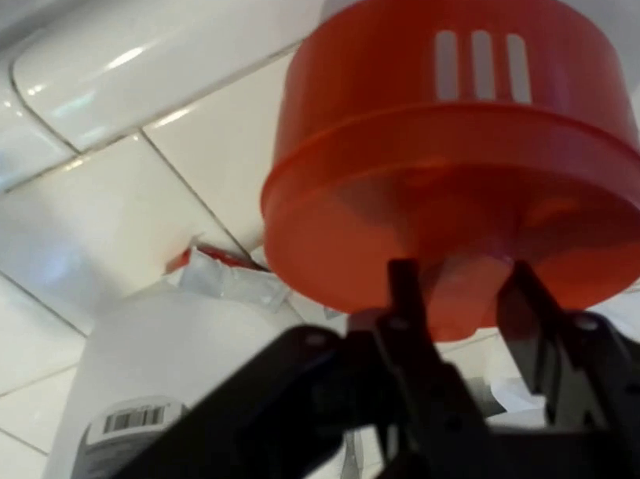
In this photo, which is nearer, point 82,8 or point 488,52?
point 488,52

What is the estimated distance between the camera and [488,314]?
0.588ft

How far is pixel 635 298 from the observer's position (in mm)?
339

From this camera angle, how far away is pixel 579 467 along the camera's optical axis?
8.5 cm

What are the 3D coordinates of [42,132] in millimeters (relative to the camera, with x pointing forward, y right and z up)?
(251, -117, 46)

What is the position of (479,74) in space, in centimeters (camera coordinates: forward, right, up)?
(14.1, 4.0, 4.1)

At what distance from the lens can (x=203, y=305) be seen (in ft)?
1.012

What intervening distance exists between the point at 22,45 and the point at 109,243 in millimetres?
99

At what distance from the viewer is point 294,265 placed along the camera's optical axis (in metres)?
0.178

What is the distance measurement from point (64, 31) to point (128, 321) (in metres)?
0.144

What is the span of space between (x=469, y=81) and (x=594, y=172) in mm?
38

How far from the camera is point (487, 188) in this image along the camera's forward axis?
138 millimetres

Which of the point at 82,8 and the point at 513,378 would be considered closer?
the point at 82,8

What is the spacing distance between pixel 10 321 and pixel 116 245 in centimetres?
8.6

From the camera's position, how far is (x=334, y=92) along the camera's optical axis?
0.153 m

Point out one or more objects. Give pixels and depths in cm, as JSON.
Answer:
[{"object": "lid", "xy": [466, 147], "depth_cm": 13.1}]

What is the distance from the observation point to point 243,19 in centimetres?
22.2
